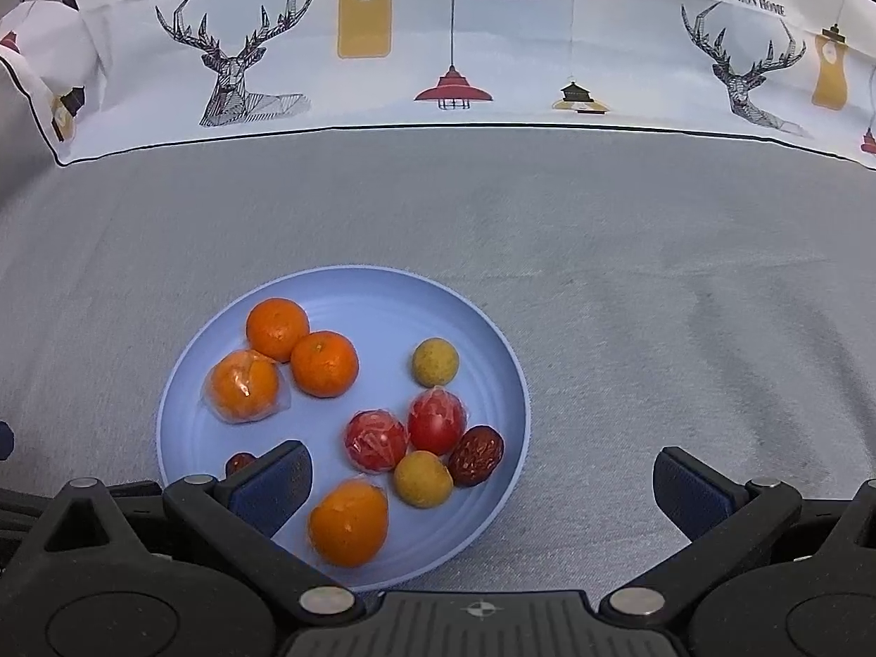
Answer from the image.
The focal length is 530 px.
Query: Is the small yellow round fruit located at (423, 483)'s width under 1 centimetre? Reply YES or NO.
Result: NO.
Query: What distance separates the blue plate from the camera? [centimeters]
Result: 31.7 centimetres.
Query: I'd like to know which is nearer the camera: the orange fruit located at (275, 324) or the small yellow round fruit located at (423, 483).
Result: The small yellow round fruit.
